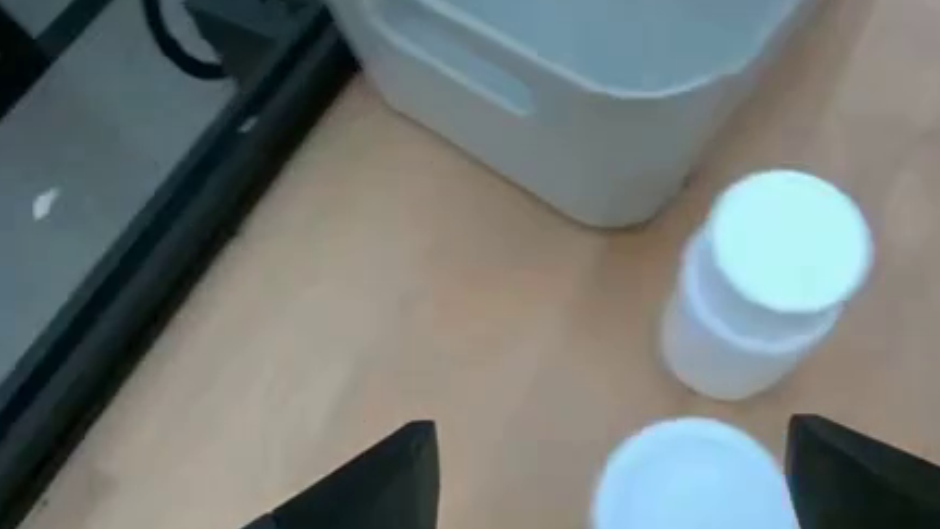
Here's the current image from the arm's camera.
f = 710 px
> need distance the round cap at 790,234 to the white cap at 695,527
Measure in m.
0.068 metres.
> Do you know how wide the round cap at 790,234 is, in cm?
3.5 centimetres.
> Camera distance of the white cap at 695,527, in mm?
129 millimetres.
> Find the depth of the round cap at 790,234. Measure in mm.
155 millimetres.
